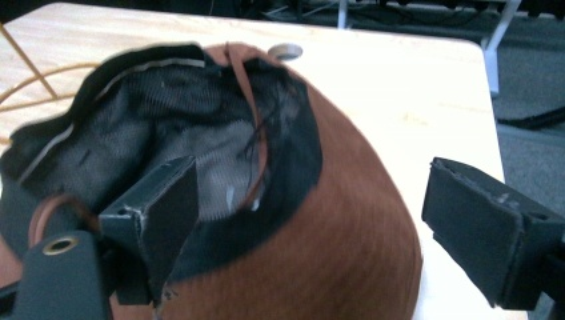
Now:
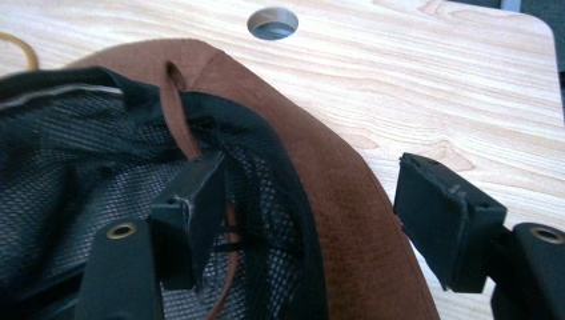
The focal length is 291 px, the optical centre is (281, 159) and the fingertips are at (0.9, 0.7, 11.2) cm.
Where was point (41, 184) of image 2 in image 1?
[135, 132]
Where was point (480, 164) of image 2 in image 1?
[431, 123]
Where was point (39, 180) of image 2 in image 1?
[134, 129]
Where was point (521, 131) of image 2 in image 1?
[461, 105]
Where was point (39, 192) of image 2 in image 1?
[133, 138]
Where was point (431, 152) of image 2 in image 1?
[399, 117]
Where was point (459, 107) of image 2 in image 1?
[418, 92]
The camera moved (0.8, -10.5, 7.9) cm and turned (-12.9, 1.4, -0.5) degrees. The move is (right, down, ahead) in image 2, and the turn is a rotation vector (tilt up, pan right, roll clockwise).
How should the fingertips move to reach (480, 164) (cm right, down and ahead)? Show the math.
Same point in image 1: (431, 123)
Lens distortion: small
With the camera's turn undone = (431, 123) rotated by (12.9, -1.4, 0.5) degrees = (431, 56)
Shift in y = 56 − 164 = -108 px
Pixels from centre = 56 − 159 = -103 px
Depth = (focal length × move down − pixels from centre × move ahead) ÷ shift = (291 × (-10.5) − (-103) × 7.9) ÷ (-108) = (-3055.5 − (-813.7)) ÷ (-108) = -2241.8 ÷ (-108) = 20.8 cm
Right of the camera = (x − centre x) × depth ÷ focal length = (480 − 281) × 20.8 ÷ 291 = 14.2 cm
Down from the camera = (y − centre y) × depth ÷ focal length = (164 − 159) × 20.8 ÷ 291 = 0.4 cm
Offset = (right, down, depth) − fingertips = (14.2, 0.4, 20.8) − (0.9, 0.7, 11.2) = (13.3, -0.3, 9.6) cm
Would the fingertips close on that exact spot? no
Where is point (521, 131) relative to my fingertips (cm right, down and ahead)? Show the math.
Same point in image 1: (461, 105)
Lens distortion: small
With the camera's turn undone = (461, 105) rotated by (12.9, -1.4, 0.5) degrees = (464, 36)
Shift in y = 36 − 131 = -95 px
Pixels from centre = 36 − 159 = -123 px
Depth = (focal length × move down − pixels from centre × move ahead) ÷ shift = (291 × (-10.5) − (-123) × 7.9) ÷ (-95) = (-3055.5 − (-971.7)) ÷ (-95) = -2083.8 ÷ (-95) = 21.9 cm
Right of the camera ≈ 18.3 cm
Down from the camera ≈ -2.2 cm
Offset = (right, down, depth) − fingertips = (18.3, -2.2, 21.9) − (0.9, 0.7, 11.2) = (17.4, -2.9, 10.7) cm
Would the fingertips close on that exact spot? no
